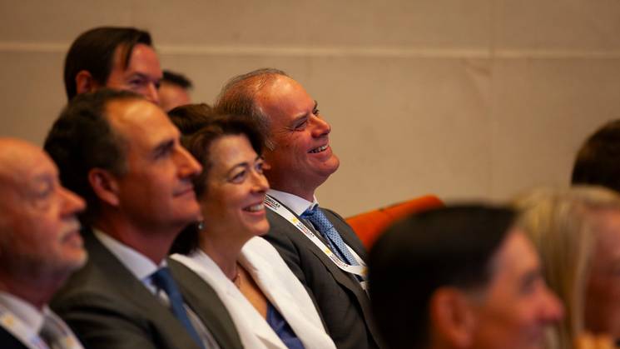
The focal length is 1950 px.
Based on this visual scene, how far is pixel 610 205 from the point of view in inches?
162

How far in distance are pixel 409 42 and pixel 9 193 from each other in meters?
7.70

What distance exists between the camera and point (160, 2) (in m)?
10.7

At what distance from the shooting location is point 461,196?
11539 millimetres

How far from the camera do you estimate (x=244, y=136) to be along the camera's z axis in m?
5.66

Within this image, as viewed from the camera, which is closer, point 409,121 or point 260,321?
point 260,321

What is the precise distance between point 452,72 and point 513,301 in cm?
812

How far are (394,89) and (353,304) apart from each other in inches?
191

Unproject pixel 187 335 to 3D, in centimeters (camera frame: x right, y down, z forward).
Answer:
(-29, 37, 454)

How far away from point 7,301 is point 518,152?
7992 mm

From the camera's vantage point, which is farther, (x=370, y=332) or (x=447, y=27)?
(x=447, y=27)

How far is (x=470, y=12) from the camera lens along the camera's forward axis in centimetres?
1130

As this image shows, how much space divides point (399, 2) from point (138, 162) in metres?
6.84

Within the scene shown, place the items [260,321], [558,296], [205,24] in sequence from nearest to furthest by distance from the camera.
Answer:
[558,296]
[260,321]
[205,24]

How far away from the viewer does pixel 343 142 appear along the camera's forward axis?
37.0ft

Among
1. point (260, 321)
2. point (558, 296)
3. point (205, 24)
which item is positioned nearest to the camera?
point (558, 296)

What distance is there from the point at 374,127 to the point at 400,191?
46 cm

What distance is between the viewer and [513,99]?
1148 cm

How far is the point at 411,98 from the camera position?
448 inches

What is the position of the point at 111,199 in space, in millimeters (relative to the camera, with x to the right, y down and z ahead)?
(-461, 58, 4520)

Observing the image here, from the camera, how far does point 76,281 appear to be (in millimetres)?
4406

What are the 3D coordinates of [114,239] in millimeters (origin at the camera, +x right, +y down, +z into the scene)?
(-460, 153, 4582)
